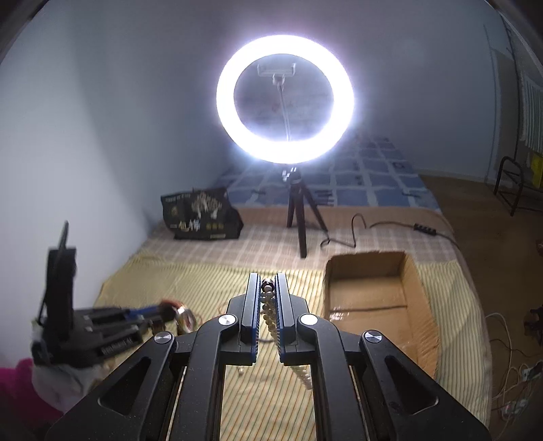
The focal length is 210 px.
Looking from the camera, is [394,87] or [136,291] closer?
[136,291]

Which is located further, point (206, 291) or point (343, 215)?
point (343, 215)

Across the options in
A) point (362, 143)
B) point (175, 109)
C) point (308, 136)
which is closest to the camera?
point (308, 136)

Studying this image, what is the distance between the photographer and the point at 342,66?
264mm

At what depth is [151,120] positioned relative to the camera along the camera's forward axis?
24.75 inches

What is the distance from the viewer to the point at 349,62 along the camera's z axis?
1063 millimetres

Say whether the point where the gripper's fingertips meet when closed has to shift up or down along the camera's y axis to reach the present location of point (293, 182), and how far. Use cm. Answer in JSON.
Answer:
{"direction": "up", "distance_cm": 13.0}

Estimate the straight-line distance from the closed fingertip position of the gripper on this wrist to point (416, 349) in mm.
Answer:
311

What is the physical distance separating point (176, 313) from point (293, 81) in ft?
1.31

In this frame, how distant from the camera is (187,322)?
192mm

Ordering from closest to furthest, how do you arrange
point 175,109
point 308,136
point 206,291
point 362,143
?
point 308,136
point 206,291
point 175,109
point 362,143

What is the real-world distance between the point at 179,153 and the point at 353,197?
2.366 ft

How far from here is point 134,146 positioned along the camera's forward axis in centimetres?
58.4

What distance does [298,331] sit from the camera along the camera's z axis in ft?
0.24

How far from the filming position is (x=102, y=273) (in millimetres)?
484

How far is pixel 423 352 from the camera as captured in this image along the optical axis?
0.21 metres

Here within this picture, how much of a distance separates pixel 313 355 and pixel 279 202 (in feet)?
2.22

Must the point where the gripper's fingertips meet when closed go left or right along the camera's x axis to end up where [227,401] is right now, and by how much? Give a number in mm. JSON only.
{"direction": "left", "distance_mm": 63}

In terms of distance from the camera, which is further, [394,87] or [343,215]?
[394,87]

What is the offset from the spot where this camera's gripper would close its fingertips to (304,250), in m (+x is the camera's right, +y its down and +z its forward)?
(0.089, 0.023, 0.359)

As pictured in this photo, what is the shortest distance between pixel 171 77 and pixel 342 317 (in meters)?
1.03

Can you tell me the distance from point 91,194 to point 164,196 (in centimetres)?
24.3

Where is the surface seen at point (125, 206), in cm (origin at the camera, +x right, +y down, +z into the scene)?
(-46.9, -6.5, 57.7)

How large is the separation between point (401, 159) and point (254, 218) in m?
0.87

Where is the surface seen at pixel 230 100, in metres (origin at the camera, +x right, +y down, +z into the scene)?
(-0.070, -0.244, 0.352)

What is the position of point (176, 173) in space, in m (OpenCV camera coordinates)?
(-0.380, -0.218, 0.807)

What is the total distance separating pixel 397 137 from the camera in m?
1.29
